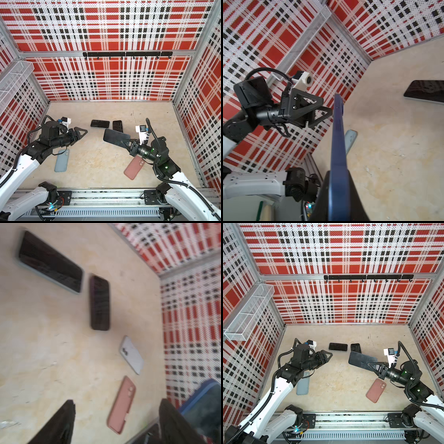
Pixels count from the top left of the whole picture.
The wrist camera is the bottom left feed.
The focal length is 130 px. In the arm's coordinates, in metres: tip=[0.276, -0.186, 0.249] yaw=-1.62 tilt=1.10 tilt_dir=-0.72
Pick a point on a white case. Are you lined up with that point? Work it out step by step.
White case: at (131, 355)
Where the gripper would land, going straight down: (11, 391)
Error right in the image ≈ 0.345 m
Error up in the image ≈ 0.092 m
Image right, in the arm's axes = (cos(yaw), sin(yaw)) = (cos(-1.62), sin(-1.62)) = (-0.049, -0.999)
Image up, in the arm's axes = (-sin(yaw), cos(yaw)) = (0.999, -0.049)
Move = error right × image right + error up × image up = 0.345 × (-0.049, -0.999) + 0.092 × (0.999, -0.049) = (0.075, -0.349) m
New position = tip + move = (0.276, -0.186) + (0.075, -0.349) = (0.351, -0.535) m
Distance to move = √(0.075² + (-0.349)²) = 0.357 m
Lined up (within 0.02 m)? 0.357 ≥ 0.02, so no
